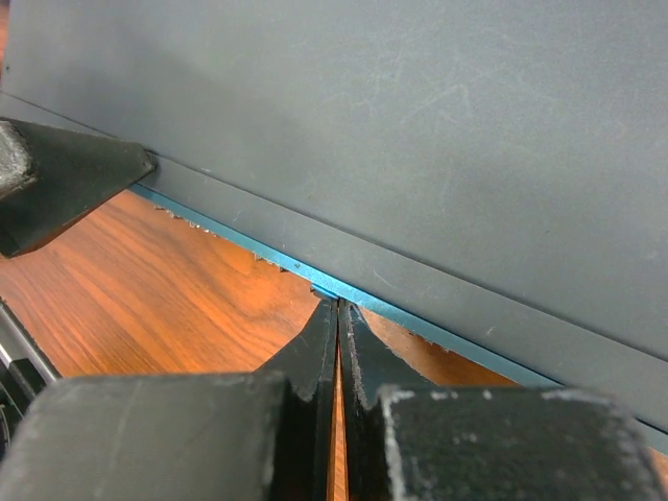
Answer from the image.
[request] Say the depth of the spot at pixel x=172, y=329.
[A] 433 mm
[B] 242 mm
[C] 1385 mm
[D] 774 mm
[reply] B
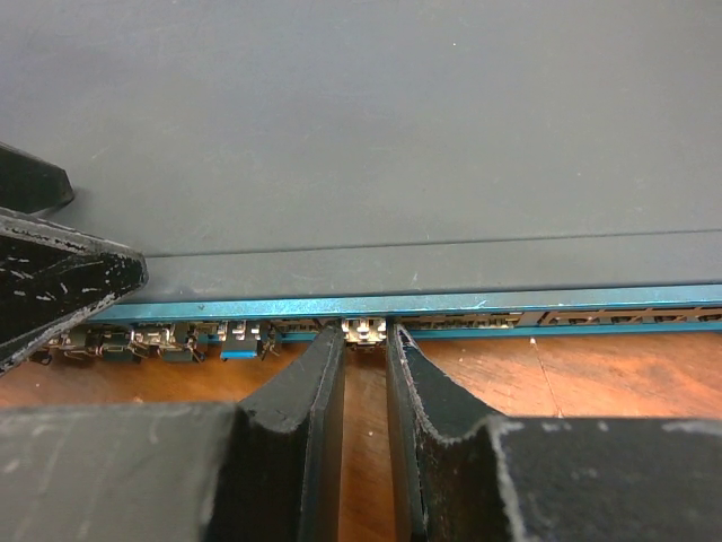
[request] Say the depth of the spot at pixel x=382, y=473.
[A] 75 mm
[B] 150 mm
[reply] B
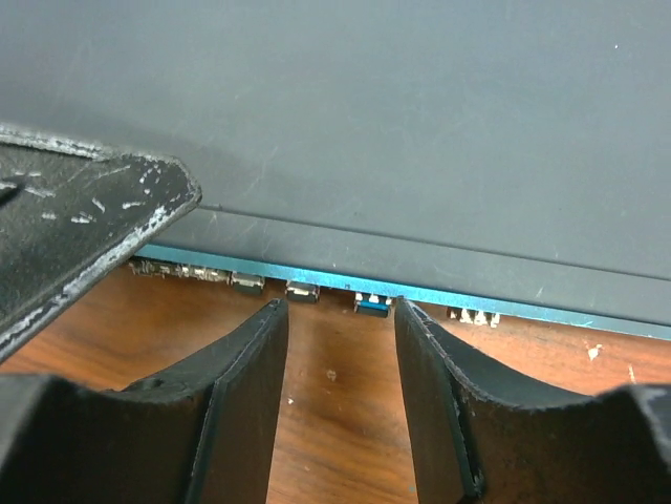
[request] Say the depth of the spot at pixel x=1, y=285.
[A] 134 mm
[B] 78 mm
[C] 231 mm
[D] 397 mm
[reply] B
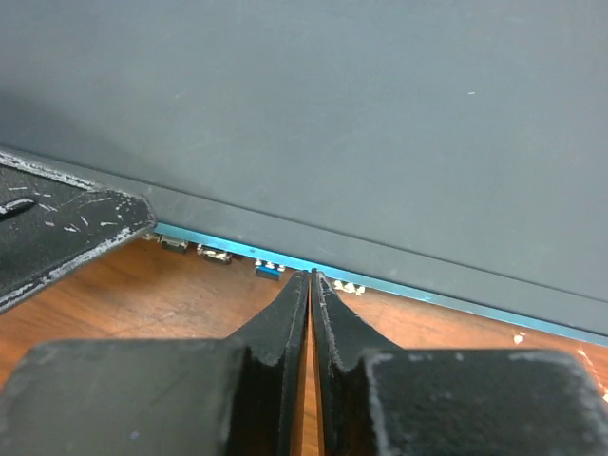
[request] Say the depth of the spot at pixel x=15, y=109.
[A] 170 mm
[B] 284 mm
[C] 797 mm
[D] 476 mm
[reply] A
